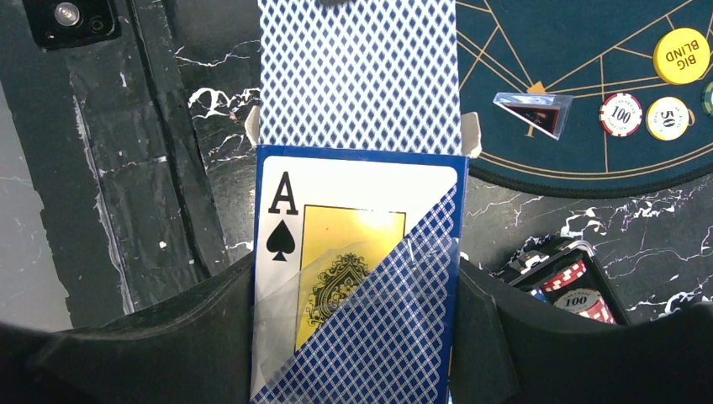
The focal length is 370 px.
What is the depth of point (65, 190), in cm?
32.1
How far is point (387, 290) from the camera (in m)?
0.108
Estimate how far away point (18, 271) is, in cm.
32.2
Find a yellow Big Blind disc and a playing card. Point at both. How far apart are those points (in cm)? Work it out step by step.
Yellow Big Blind disc: at (681, 55), depth: about 33.6 cm
Playing card: at (336, 269), depth: about 11.0 cm
Gap across the image: about 34.7 cm
Depth gap = 33.6 - 11.0 = 22.6 cm
Distance = sqrt(gap across the image^2 + depth gap^2) = sqrt(34.7^2 + 22.6^2) = 41.4 cm
